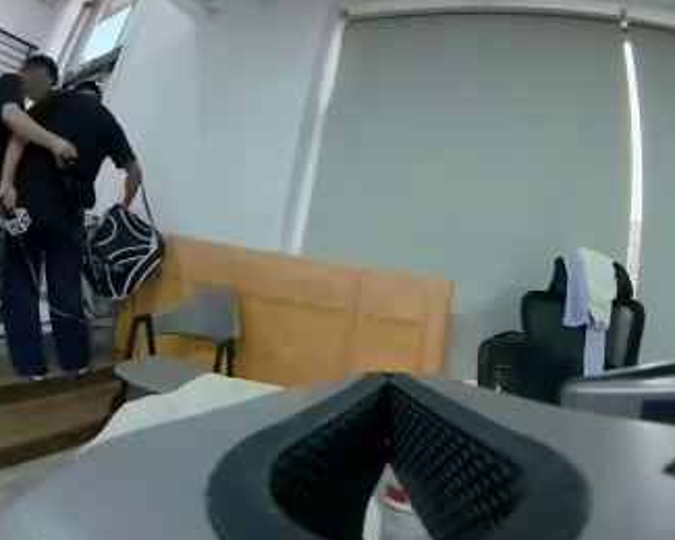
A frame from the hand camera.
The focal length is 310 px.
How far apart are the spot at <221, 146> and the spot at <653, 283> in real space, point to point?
The distance is about 2.48 metres.
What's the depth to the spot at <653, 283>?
1.08 metres from the camera.
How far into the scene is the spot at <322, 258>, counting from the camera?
It's about 1.71 metres away.
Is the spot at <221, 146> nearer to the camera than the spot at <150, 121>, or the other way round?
The spot at <221, 146>, it seems.
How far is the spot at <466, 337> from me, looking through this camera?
Depth: 1.45 metres.
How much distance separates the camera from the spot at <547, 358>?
Its depth is about 1.03 metres.
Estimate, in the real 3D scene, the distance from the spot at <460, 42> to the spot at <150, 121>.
2.27 metres
